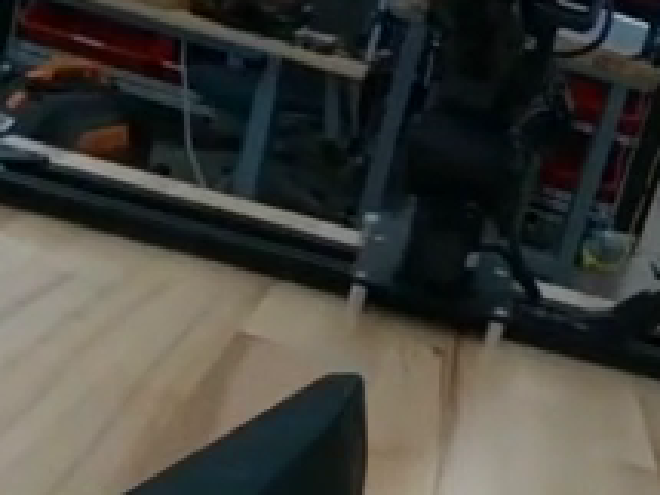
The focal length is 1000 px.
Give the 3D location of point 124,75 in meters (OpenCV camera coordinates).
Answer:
(-0.597, -0.523, 3.262)

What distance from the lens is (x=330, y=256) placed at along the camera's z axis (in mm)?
816

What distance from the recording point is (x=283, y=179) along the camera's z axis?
321.2 centimetres

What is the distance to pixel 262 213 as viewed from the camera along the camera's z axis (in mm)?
918

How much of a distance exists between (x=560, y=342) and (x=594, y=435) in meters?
0.145

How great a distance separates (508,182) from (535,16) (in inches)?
5.16

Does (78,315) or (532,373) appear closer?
(78,315)

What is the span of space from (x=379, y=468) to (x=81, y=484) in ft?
0.484

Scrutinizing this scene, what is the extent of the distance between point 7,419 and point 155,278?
224mm

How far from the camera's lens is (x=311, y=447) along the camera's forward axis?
8.6cm

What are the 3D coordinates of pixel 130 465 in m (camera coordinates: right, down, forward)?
(-0.088, 0.101, 0.493)

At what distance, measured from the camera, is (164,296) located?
69.9 cm

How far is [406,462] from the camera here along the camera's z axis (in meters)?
0.546

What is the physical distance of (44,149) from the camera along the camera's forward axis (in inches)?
35.69

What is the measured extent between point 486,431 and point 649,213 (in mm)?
2906

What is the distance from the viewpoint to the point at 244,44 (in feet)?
9.665

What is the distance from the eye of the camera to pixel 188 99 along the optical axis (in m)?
3.226

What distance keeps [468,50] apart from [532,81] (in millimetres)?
66

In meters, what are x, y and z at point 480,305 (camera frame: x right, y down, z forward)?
(0.115, 0.044, 0.753)
